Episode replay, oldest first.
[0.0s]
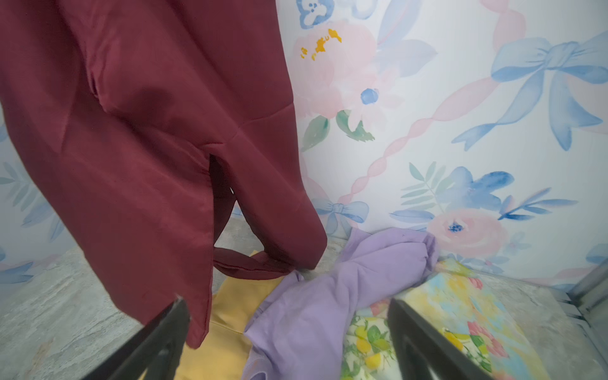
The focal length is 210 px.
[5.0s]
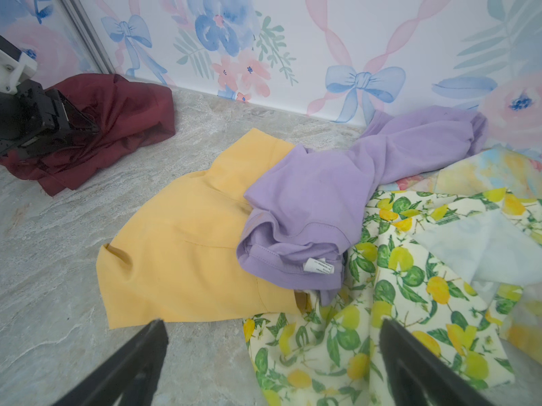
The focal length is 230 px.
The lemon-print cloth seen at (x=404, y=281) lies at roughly 210 mm from the camera.
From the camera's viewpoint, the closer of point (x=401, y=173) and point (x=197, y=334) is point (x=197, y=334).
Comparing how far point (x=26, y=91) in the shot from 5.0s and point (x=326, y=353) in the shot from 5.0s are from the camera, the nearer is point (x=326, y=353) in the shot from 5.0s.
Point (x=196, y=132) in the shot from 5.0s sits 478 mm from the camera.
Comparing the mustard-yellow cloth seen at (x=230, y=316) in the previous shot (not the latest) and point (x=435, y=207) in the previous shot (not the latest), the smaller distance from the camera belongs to the mustard-yellow cloth seen at (x=230, y=316) in the previous shot (not the latest).
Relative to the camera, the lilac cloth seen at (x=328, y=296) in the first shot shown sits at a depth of 344 mm.
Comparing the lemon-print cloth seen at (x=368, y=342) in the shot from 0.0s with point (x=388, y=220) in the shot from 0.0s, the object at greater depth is point (x=388, y=220) in the shot from 0.0s.
